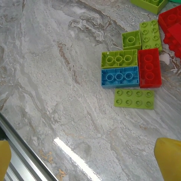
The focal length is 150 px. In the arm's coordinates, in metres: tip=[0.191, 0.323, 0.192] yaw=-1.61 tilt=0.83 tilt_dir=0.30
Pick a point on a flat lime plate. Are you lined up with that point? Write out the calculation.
Flat lime plate: at (134, 98)
Where the gripper would land, going straight down: (117, 141)
Offset right in the image ≈ 0.035 m
Offset up in the image ≈ 0.068 m
Image right, in the arm's axes = (cos(yaw), sin(yaw)) = (cos(-1.61), sin(-1.61)) = (-0.039, -0.999)
Image up, in the arm's axes = (-sin(yaw), cos(yaw)) = (0.999, -0.039)
Move = offset right * image right + offset up * image up = 0.035 * (-0.039, -0.999) + 0.068 * (0.999, -0.039) = (0.067, -0.038) m
Target = tip + move = (0.191, 0.323) + (0.067, -0.038) = (0.258, 0.285) m
Distance to move = sqrt(0.067^2 + (-0.038)^2) = 0.077 m
Lined up (within 0.02 m)? 0.077 >= 0.02, so no
